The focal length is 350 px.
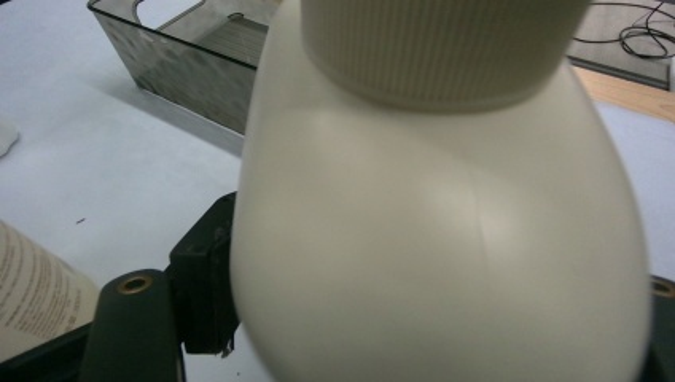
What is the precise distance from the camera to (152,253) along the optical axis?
0.226 meters

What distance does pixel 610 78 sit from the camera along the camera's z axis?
1.210 ft

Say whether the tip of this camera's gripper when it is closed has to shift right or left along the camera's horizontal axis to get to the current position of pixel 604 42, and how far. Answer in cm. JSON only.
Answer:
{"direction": "right", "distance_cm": 115.4}

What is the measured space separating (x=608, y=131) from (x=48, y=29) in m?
0.574

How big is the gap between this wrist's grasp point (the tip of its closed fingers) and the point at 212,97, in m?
0.203

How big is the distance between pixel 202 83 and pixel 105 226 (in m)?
0.123

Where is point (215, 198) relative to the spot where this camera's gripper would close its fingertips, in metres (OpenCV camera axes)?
(-0.097, -0.001, 0.140)

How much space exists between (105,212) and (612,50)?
190.8cm

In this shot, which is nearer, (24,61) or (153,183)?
(153,183)

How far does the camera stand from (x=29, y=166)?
27.0cm

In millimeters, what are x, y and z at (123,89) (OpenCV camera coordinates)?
(-201, -95, 324)

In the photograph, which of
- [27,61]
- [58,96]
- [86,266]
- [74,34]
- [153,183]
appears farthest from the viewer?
[74,34]

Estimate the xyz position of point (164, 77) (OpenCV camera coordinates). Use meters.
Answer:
(-0.141, -0.093, 0.283)

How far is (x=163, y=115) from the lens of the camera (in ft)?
0.995

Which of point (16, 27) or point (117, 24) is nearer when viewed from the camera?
point (117, 24)

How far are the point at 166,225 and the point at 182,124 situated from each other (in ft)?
0.327

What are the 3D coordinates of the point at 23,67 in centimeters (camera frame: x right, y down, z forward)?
(-31.4, -12.3, 34.5)

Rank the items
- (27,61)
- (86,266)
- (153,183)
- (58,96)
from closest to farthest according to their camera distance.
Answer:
1. (86,266)
2. (153,183)
3. (58,96)
4. (27,61)

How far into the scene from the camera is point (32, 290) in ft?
0.500

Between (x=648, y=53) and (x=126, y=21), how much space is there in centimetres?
193.1

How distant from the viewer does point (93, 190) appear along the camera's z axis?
257 mm

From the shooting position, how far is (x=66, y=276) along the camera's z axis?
17.8 centimetres

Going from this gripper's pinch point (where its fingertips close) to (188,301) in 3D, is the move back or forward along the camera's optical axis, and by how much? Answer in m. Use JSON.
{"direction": "back", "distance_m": 0.039}

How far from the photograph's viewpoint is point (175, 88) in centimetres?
28.9

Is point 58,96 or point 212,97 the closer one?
point 212,97

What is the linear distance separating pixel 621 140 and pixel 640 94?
0.105 meters

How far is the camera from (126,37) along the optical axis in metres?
0.269
